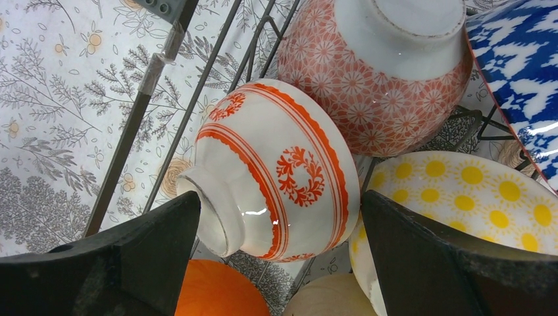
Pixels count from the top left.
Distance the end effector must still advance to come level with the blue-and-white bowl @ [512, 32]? ~3.7 centimetres
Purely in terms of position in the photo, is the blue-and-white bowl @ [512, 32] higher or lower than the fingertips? Higher
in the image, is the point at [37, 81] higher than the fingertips Yes
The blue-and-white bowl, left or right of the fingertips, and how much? Right: 9.9 centimetres
